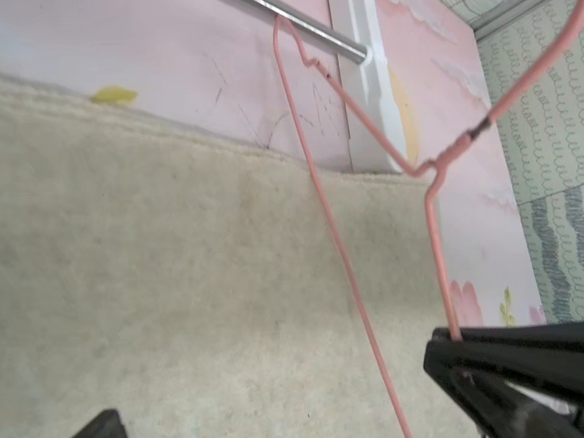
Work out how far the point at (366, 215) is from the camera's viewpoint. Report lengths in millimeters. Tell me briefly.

The camera sees the point at (366, 215) at a depth of 339 millimeters.

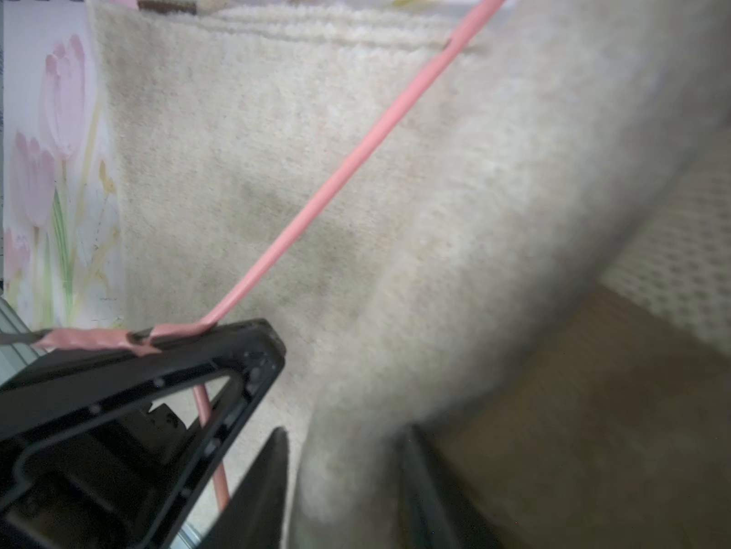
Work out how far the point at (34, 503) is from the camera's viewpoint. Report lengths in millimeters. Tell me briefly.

The camera sees the point at (34, 503) at a depth of 76 millimeters.

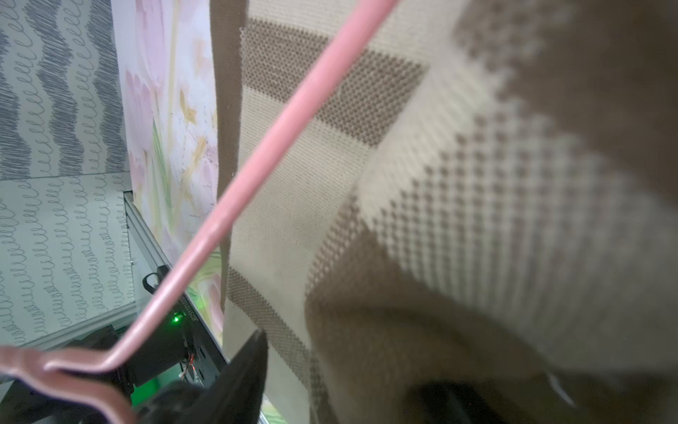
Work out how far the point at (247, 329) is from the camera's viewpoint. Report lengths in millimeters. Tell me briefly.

The camera sees the point at (247, 329) at a depth of 195 millimeters.

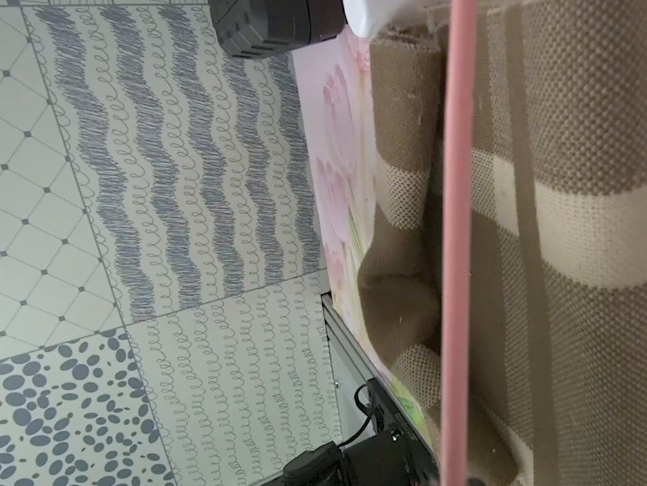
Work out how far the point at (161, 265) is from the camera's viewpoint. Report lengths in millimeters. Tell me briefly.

The camera sees the point at (161, 265) at a depth of 681 millimeters.

